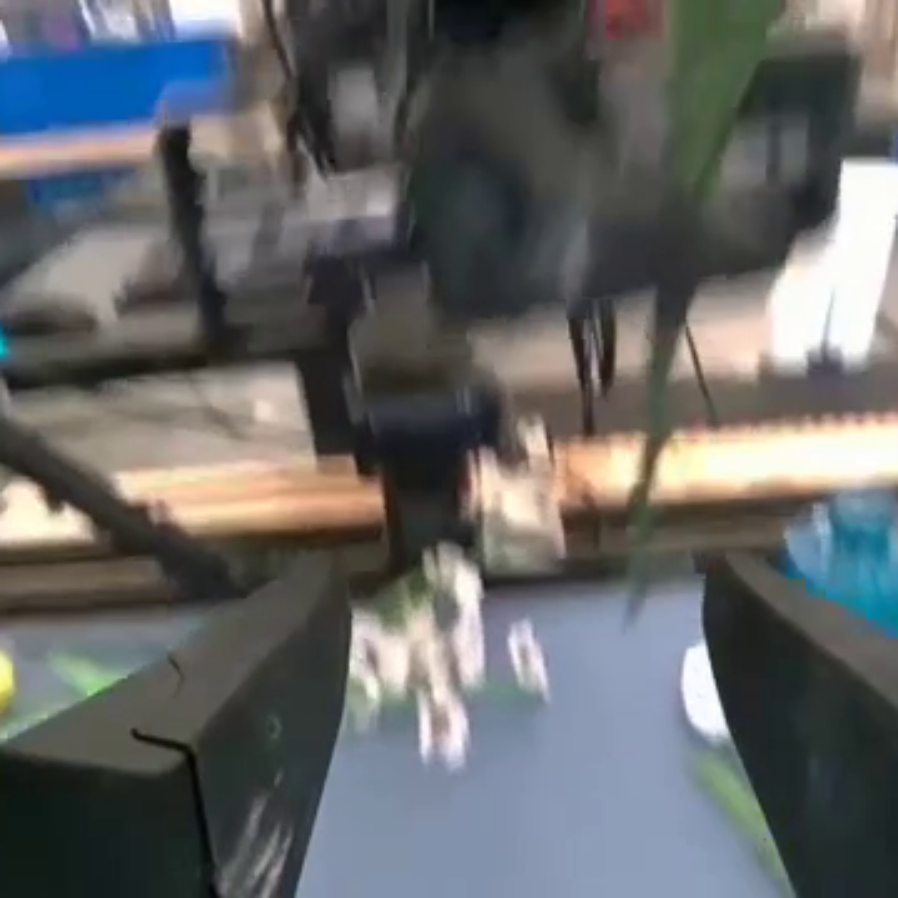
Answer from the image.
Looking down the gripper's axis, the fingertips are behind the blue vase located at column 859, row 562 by 21.4 cm.
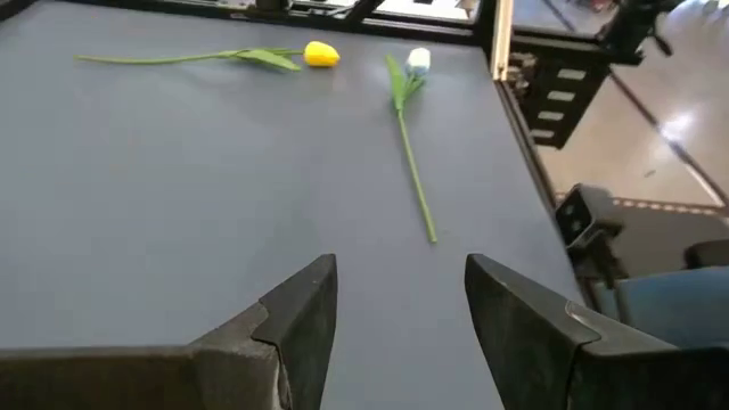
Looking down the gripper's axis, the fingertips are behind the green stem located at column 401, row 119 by 36.7 cm.
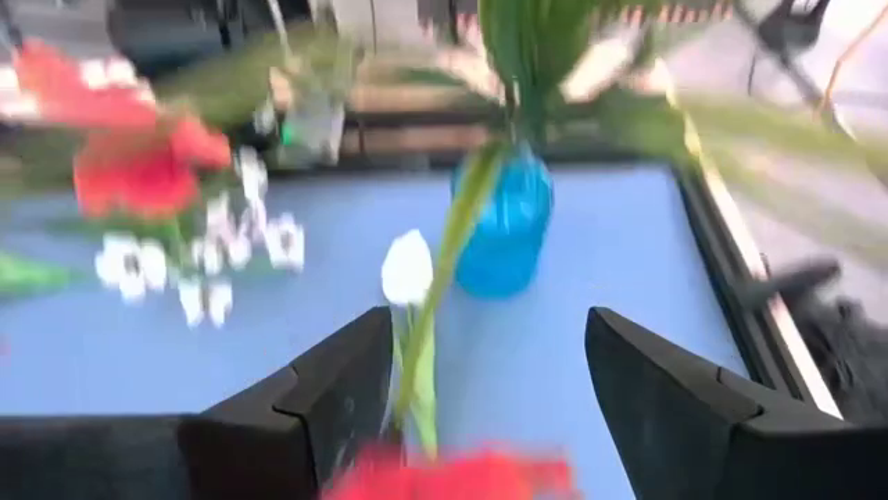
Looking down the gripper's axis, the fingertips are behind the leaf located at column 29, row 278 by 20.2 cm.
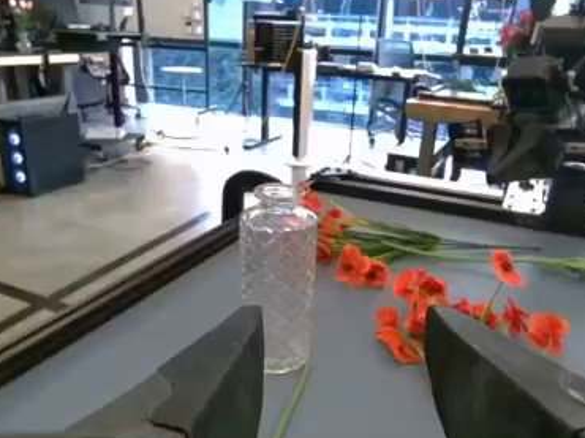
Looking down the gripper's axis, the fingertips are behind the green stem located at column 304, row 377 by 23.3 cm.
